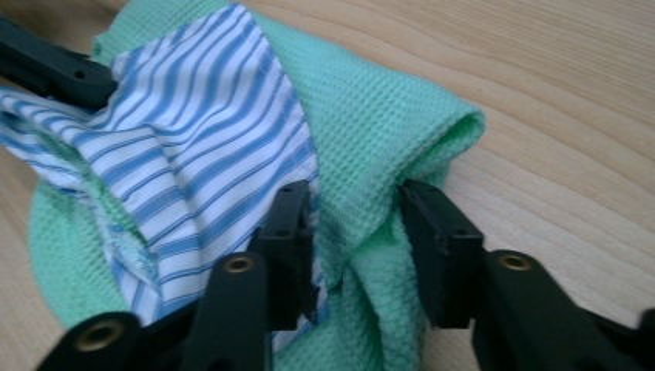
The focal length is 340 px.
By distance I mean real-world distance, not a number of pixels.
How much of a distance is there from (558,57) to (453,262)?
127mm

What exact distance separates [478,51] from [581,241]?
0.09 m

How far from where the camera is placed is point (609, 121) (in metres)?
0.13

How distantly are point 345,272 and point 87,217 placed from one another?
0.08 m

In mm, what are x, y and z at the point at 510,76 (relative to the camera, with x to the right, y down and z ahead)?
(77, -45, 139)

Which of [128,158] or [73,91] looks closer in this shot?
[128,158]

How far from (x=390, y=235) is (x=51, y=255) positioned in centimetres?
11.3

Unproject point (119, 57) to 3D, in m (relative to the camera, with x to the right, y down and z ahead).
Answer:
(-0.083, -0.051, 0.134)

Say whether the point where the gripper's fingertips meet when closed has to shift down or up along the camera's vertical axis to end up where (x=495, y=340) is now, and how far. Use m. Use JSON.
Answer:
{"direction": "down", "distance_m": 0.021}

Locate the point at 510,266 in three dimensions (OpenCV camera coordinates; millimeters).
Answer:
(35, 16, 64)

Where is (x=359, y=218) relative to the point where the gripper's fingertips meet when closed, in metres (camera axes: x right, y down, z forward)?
(0.000, 0.002, -0.024)

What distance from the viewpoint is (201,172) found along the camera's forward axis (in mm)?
99

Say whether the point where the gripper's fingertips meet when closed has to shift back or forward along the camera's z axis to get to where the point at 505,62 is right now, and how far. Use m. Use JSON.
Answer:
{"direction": "forward", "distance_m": 0.031}

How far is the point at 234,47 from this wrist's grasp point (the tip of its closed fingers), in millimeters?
70

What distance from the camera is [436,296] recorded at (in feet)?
0.22

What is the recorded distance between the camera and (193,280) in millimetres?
83

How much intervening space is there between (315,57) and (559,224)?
3.91 inches

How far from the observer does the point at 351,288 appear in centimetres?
8.5

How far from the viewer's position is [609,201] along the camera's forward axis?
11.2 cm

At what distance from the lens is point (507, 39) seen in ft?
0.49

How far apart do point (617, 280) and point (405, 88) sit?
0.09 m

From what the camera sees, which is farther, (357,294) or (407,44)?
(407,44)

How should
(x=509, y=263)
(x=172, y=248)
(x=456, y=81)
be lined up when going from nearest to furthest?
(x=509, y=263), (x=172, y=248), (x=456, y=81)

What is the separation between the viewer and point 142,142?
0.10m

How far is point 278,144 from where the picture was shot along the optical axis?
103 millimetres

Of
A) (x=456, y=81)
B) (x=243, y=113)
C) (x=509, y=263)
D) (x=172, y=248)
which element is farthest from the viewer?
(x=456, y=81)
